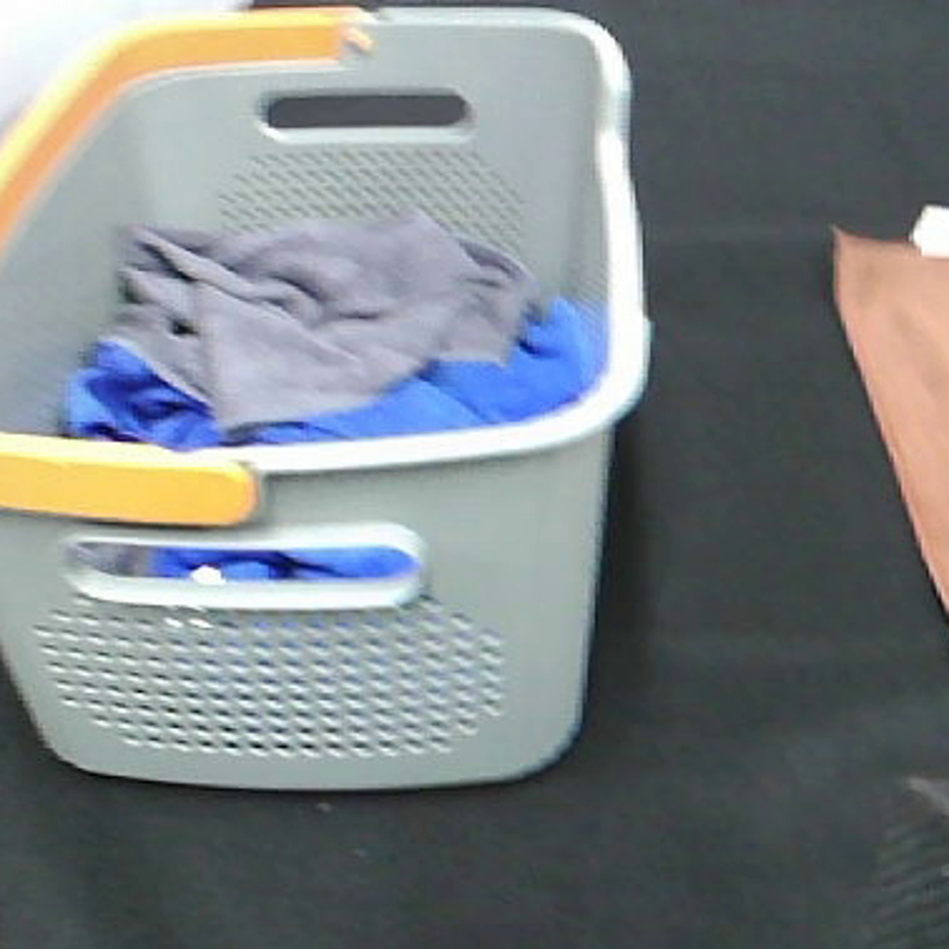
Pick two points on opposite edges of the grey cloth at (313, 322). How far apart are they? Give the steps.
Actual size: about 22.1 cm
Opposite edges: (106, 334), (525, 311)
Size in the image = sqrt((525 - 106)^2 + (334 - 311)^2) = 420 px
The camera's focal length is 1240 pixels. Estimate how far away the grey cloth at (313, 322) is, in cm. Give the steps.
Distance from the camera = focal length * actual size / size in the image = 1240 * 22.1 / 420 = 65.2 cm
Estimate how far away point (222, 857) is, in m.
0.493
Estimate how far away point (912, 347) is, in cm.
72.0
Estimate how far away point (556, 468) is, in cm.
38.4
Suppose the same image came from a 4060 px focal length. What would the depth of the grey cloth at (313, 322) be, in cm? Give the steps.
Distance from the camera = focal length * actual size / size in the image = 4060 * 22.1 / 420 = 213.6 cm
